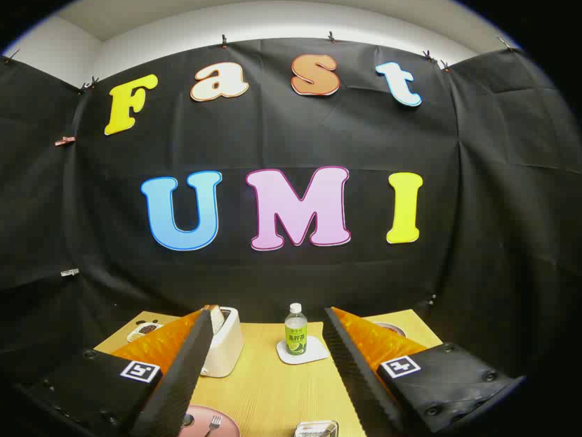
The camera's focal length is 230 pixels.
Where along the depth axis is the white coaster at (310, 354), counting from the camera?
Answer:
approximately 0.553 m
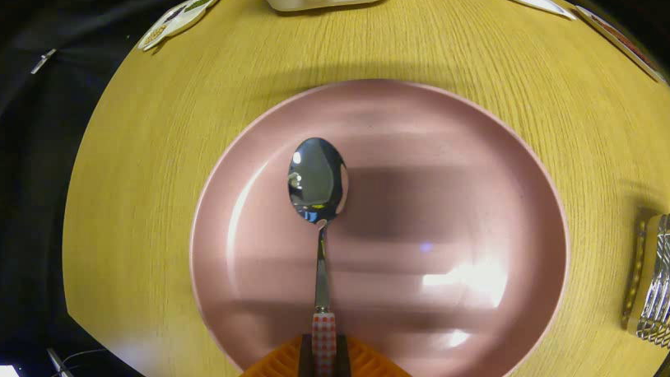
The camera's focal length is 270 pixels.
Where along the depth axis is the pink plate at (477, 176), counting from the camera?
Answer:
approximately 0.135 m
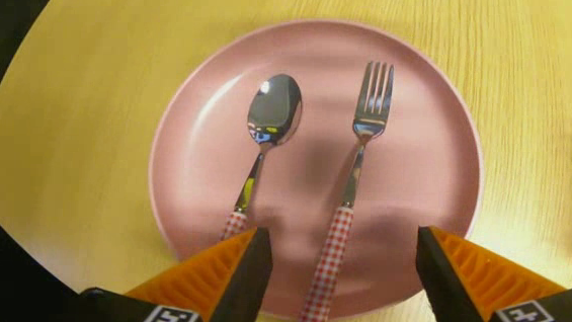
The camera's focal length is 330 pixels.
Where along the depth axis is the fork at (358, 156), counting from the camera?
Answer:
approximately 0.197 m
